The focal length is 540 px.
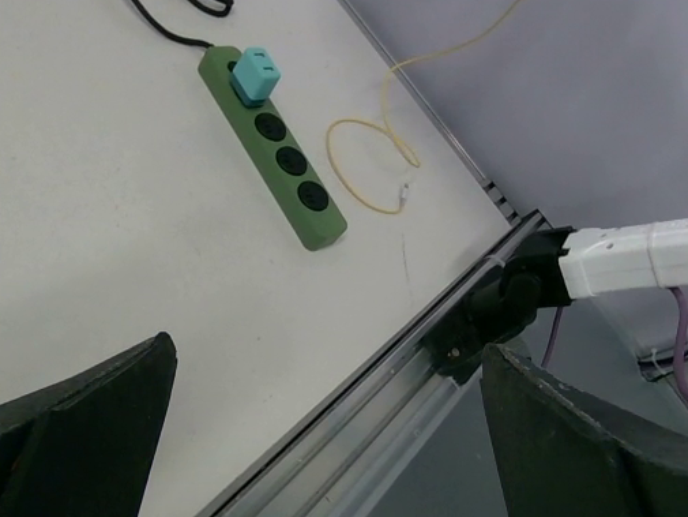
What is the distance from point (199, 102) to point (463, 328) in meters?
0.387

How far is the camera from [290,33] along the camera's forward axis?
28.83 inches

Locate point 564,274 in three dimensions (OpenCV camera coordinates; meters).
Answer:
(0.218, 0.016, 0.523)

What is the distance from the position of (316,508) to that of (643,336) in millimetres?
633

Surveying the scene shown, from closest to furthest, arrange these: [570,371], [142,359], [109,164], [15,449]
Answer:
[15,449] → [142,359] → [109,164] → [570,371]

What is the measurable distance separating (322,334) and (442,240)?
25.0 cm

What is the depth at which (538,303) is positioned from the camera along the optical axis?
1.798 feet

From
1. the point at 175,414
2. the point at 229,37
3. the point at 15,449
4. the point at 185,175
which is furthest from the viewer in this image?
the point at 229,37

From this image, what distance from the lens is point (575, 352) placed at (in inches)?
28.99

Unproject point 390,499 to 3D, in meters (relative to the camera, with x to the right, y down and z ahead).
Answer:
(0.043, 0.223, 0.480)

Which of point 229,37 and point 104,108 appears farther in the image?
point 229,37

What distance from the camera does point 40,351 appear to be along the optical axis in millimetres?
389

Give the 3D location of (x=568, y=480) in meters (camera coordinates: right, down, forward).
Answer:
(0.038, 0.038, 0.088)

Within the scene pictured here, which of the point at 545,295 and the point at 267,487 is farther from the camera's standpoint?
the point at 545,295

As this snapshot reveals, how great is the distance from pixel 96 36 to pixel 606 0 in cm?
60.9

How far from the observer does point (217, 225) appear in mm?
523

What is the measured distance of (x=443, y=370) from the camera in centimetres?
58.2

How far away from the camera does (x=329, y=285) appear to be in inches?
22.13

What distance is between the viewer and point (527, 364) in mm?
120

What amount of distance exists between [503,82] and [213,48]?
0.440m

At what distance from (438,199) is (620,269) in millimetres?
292

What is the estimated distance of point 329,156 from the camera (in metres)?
0.657
